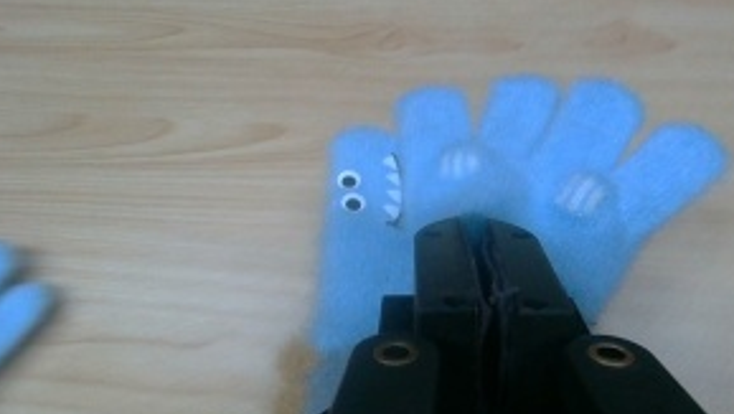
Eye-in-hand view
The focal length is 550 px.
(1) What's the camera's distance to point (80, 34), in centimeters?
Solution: 29.3 cm
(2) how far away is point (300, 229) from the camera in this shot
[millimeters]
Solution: 205 mm
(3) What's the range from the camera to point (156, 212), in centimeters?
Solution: 21.9 cm
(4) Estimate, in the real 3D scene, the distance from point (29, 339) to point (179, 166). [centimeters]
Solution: 8.1 cm
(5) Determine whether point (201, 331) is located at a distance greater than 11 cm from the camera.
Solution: Yes
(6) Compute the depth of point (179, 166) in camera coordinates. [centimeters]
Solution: 23.1 cm
